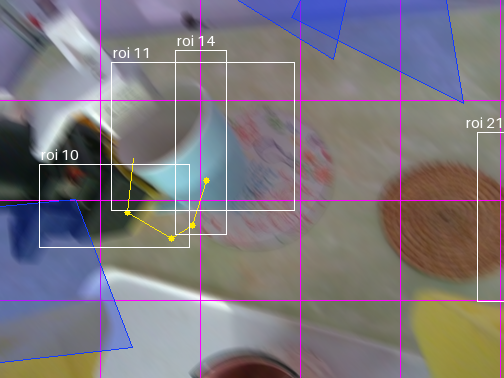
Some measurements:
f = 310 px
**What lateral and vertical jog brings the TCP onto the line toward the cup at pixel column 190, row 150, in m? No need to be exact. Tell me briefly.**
0.05 m left and 0.01 m up.

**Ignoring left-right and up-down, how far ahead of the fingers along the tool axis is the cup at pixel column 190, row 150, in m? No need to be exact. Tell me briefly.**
Roughly 0.13 m ahead of the tips.

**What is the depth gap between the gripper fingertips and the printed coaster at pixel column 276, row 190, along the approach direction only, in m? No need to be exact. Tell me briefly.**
Something like 0.23 m.

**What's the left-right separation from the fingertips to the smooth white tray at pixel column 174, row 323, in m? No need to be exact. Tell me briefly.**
My estimate is 0.08 m left.

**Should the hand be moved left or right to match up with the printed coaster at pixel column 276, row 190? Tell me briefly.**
Going by the photo, right.

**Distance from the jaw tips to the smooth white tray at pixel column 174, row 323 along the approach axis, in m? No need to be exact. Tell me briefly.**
Around 0.15 m forward.

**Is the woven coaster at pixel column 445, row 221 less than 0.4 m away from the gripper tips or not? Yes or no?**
Yes.

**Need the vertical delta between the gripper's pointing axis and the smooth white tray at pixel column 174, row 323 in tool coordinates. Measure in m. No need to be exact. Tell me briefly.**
Just 0.18 m down.

